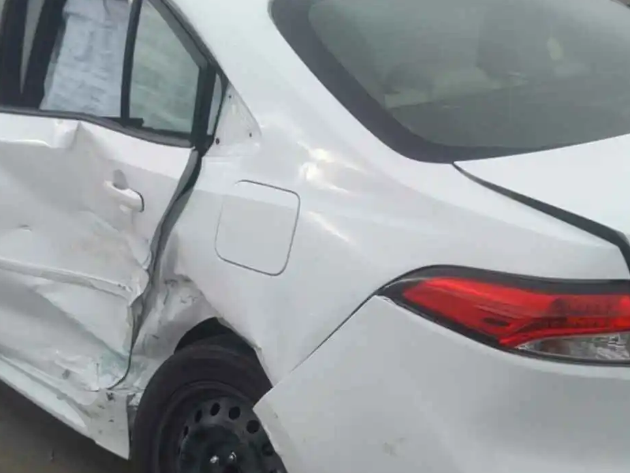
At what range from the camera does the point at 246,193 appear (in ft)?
7.59

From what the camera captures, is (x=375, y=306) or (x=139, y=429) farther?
(x=139, y=429)

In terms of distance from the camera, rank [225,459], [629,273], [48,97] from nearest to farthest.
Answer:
[629,273]
[225,459]
[48,97]

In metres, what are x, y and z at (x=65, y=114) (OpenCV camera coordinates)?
(-0.73, -0.35, 2.93)

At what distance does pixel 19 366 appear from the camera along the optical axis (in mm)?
3240

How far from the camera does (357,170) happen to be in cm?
212

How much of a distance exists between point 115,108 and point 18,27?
0.61 m

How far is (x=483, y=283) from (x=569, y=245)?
17 centimetres

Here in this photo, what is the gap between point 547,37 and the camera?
2.81 m

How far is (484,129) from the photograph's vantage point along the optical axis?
7.55 feet

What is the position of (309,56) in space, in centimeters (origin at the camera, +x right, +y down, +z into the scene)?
(-1, -42, 241)

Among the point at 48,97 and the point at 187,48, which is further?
the point at 48,97

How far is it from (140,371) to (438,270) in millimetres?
1165

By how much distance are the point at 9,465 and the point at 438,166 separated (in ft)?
6.67

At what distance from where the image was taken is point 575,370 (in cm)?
183

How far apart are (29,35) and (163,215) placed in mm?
1009

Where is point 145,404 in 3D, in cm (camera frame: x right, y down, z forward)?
(-46, 45, 265)

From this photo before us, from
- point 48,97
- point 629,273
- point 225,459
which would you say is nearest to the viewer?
point 629,273

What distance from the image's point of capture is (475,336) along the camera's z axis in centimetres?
185

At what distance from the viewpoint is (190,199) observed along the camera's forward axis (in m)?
2.47

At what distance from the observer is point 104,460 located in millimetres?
3379

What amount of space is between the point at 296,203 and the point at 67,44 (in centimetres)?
125

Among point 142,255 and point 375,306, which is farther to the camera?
point 142,255
